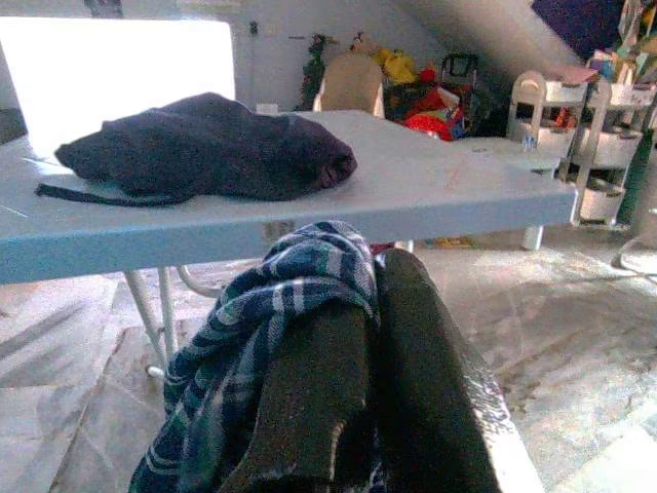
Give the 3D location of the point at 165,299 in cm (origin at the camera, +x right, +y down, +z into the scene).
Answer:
(-33.8, 12.0, 86.0)

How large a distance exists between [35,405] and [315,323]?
1381 millimetres

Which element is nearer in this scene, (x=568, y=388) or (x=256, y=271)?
(x=256, y=271)

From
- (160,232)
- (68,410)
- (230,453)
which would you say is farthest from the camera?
(68,410)

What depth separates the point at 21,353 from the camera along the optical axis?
130.4 cm

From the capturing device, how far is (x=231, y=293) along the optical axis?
83mm

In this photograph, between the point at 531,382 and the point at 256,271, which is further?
the point at 531,382

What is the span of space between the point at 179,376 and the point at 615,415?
4.365 feet

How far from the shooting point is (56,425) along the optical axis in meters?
1.054

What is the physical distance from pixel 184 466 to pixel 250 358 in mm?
24

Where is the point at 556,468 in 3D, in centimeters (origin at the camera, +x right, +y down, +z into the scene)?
(52.0, 51.7, 93.7)

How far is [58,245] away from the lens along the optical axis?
1.106ft

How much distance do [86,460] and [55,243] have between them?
87.6 cm

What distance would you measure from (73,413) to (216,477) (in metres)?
1.279

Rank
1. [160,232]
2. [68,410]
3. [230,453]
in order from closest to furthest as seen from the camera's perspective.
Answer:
1. [230,453]
2. [160,232]
3. [68,410]

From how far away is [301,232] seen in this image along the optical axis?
3.29 inches

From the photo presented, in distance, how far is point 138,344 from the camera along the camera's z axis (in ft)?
4.383

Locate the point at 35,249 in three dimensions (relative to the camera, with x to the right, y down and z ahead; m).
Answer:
(-0.236, 0.006, 0.333)

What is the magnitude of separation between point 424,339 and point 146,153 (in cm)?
42.6

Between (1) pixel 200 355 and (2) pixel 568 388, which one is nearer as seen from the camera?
(1) pixel 200 355

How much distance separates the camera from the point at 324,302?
0.067m

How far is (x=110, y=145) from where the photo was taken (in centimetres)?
43.7

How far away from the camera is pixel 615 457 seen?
96.7 centimetres
